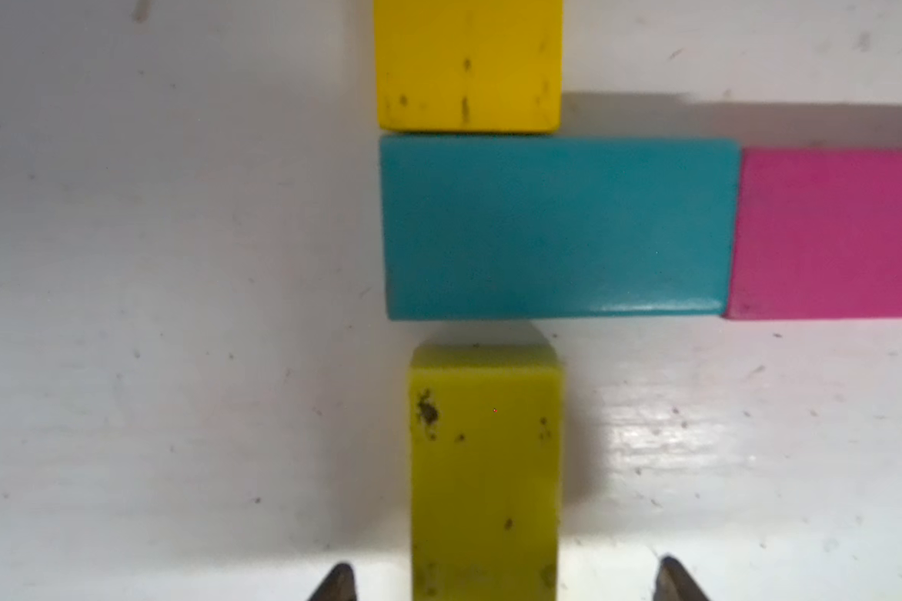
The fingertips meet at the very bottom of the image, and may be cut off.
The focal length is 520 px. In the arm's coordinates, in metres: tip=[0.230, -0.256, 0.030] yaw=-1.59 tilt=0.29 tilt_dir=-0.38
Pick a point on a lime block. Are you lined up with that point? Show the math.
Lime block: pixel (483, 460)
Where the gripper would land: (499, 572)
Gap right in the picture ~ -0.002 m
Gap up in the picture ~ 0.021 m
Picture right, in the arm's axes = (cos(yaw), sin(yaw)) = (cos(-1.59), sin(-1.59)) = (-0.019, -1.000)
Picture up, in the arm's axes = (-sin(yaw), cos(yaw)) = (1.000, -0.019)
Move = gap right * picture right + gap up * picture up = -0.002 * (-0.019, -1.000) + 0.021 * (1.000, -0.019) = (0.021, 0.002) m
Goal = tip + move = (0.230, -0.256) + (0.021, 0.002) = (0.251, -0.254) m
Length of the move = sqrt(0.021**2 + 0.002**2) = 0.021 m
Lined up (within 0.02 m)? 0.021 >= 0.02, so no
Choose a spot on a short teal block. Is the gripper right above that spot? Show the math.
Short teal block: pixel (556, 228)
Where the gripper would land: (499, 572)
Gap right in the picture ~ 0.010 m
Gap up in the picture ~ 0.060 m
Picture right, in the arm's axes = (cos(yaw), sin(yaw)) = (cos(-1.59), sin(-1.59)) = (-0.019, -1.000)
Picture up, in the arm's axes = (-sin(yaw), cos(yaw)) = (1.000, -0.019)
Move = gap right * picture right + gap up * picture up = 0.010 * (-0.019, -1.000) + 0.060 * (1.000, -0.019) = (0.060, -0.011) m
Goal = tip + move = (0.230, -0.256) + (0.060, -0.011) = (0.290, -0.267) m
Length of the move = sqrt(0.060**2 + (-0.011)**2) = 0.061 m
Lined up (within 0.02 m)? 0.061 >= 0.02, so no
